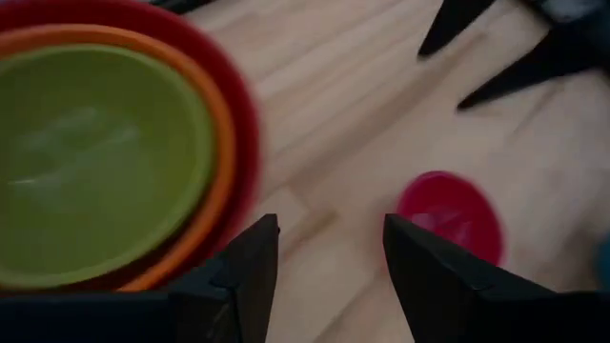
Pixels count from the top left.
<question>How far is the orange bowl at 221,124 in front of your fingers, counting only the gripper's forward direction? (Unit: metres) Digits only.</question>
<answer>0.151</answer>
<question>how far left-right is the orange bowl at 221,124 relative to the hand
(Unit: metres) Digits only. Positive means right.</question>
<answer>-0.080</answer>
